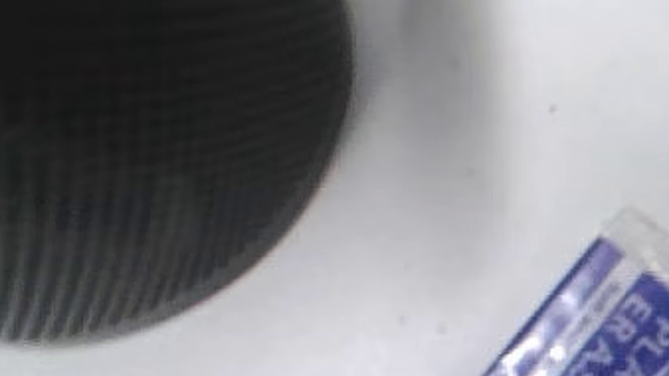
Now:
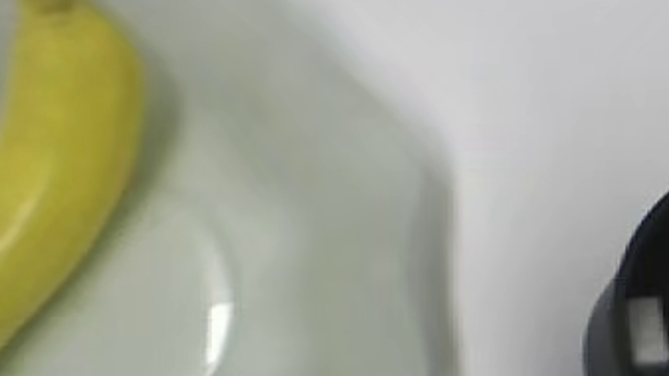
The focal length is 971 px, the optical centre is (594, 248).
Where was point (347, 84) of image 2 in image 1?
out of view
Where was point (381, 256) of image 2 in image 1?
out of view
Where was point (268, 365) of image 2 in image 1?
out of view
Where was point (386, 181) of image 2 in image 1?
out of view
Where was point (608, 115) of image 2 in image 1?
out of view
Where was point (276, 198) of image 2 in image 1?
out of view
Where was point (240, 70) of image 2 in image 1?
out of view
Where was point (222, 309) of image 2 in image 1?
out of view
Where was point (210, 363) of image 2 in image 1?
out of view
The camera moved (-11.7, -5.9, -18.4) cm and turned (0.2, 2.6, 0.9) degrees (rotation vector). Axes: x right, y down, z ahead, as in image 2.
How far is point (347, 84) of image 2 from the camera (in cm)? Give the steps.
Same point in image 1: out of view, so can't triangulate
Depth by eye ≈ 27.5 cm
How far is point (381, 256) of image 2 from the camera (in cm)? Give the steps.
Same point in image 1: out of view, so can't triangulate
Depth by eye ≈ 27.3 cm
